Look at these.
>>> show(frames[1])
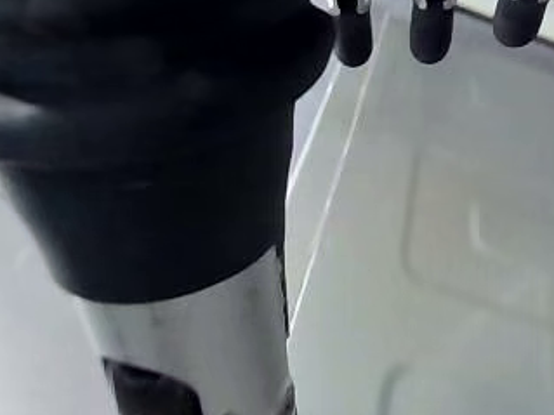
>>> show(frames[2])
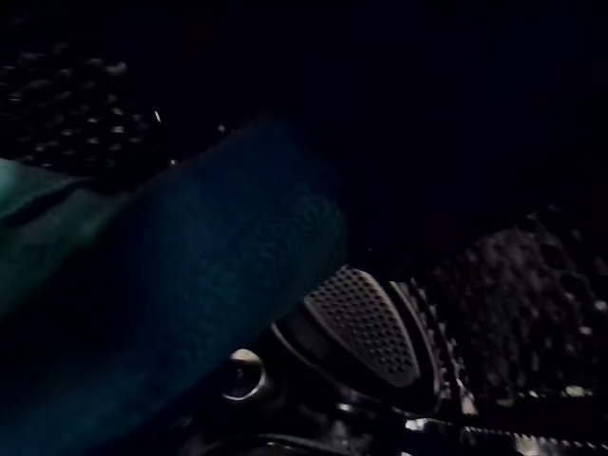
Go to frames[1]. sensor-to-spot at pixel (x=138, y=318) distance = 6.6 cm.
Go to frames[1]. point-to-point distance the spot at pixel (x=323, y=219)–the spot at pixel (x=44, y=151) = 39.3 cm.
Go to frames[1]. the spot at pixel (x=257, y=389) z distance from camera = 7.5 cm.
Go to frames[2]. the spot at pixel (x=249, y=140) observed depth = 7.3 cm.
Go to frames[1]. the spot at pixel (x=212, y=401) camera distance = 7.3 cm.
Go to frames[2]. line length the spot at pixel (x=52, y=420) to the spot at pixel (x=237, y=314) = 4.5 cm.
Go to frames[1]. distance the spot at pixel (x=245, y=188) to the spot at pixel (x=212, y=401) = 3.0 cm.
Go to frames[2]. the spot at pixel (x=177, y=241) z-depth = 6.8 cm.
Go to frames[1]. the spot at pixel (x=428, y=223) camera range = 46.5 cm.
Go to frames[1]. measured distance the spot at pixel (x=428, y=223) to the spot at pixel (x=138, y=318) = 42.9 cm.
